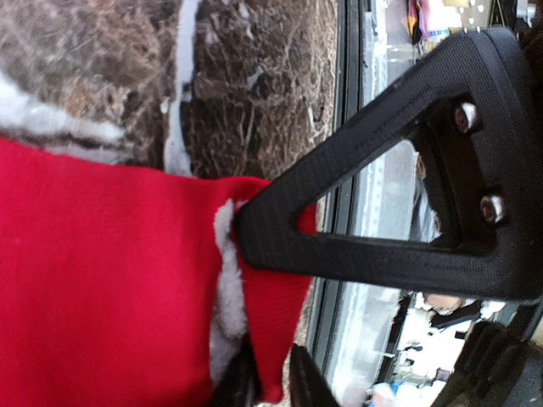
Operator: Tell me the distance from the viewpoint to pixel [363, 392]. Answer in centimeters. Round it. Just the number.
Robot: 43
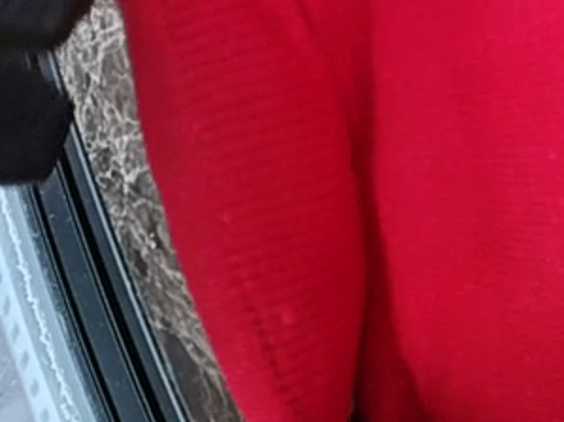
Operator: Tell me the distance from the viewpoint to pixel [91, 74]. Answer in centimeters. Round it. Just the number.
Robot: 14
